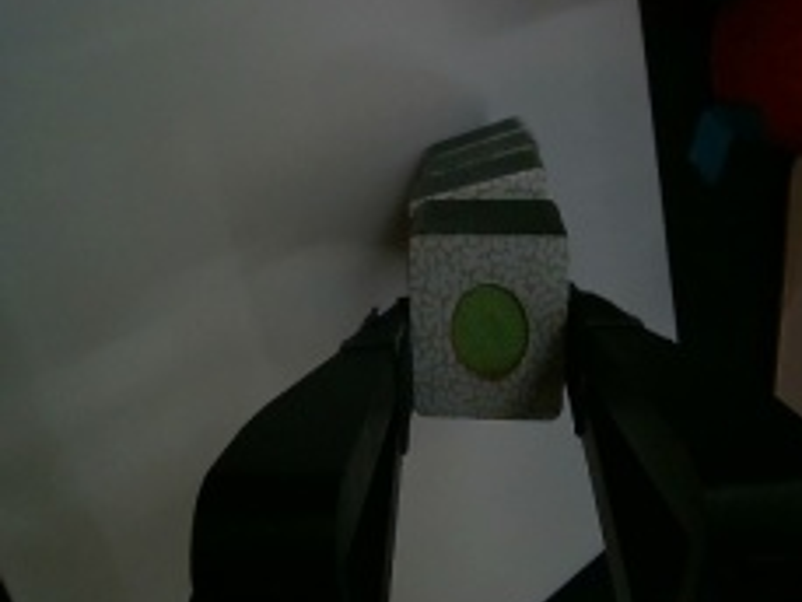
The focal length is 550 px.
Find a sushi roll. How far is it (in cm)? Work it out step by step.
Location: (488, 260)
Endpoints: (408, 271), (565, 271)
Size in the image = 565 − 408 = 157 px
Real size ≈ 3.5 cm
Depth = focal length × real size ÷ size in the image = 550 × 3.5 ÷ 157 = 12.3 cm
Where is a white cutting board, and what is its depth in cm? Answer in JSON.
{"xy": [211, 120], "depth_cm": 18.2}
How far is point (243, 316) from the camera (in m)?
0.194
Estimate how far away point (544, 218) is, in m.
0.130
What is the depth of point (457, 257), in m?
0.122
